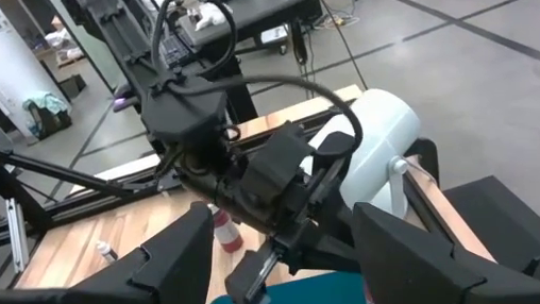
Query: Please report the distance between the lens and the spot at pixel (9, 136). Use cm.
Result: 386.4 centimetres
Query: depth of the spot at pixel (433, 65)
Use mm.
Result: 2533 millimetres
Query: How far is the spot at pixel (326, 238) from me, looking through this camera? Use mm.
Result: 286 millimetres
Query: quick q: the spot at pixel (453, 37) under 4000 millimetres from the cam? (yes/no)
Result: yes
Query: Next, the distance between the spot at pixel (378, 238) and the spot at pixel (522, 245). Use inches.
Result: 33.6 inches
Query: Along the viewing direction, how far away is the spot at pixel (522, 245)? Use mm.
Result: 752 millimetres
